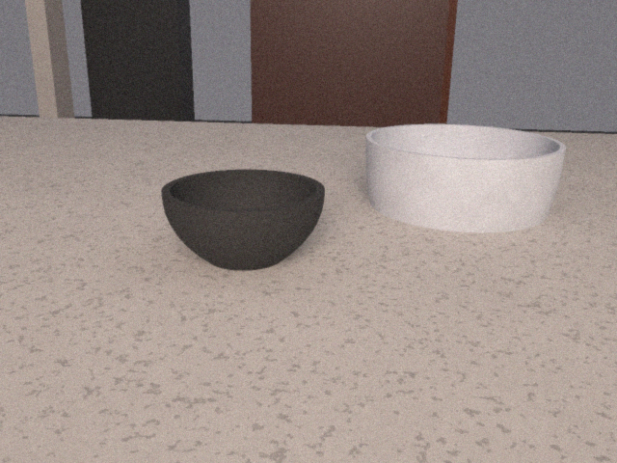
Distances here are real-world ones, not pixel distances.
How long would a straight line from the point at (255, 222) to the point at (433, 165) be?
14.1 centimeters
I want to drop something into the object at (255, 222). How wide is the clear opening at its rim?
8.1 centimeters
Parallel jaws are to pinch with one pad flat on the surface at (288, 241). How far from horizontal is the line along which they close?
29°
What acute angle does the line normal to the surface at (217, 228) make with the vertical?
79°
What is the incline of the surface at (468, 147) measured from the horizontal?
86°
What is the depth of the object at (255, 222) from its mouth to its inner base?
3.7 centimeters
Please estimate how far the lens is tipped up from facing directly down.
71°
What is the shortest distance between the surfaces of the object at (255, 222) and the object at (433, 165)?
7.1 centimeters
